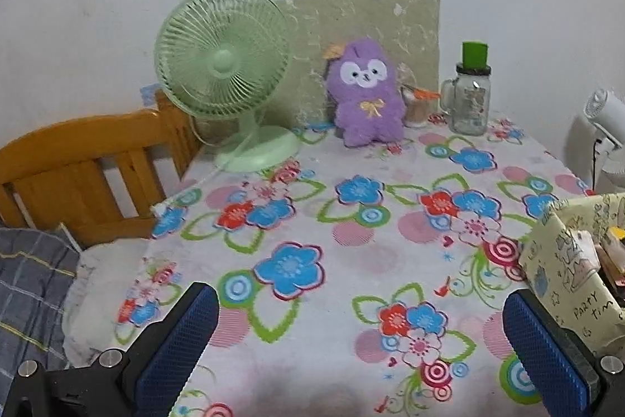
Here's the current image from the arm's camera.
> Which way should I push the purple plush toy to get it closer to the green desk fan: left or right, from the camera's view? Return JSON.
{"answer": "left"}
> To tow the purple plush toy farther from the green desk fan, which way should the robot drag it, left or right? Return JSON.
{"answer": "right"}
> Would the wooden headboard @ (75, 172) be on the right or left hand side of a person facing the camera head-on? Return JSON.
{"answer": "right"}
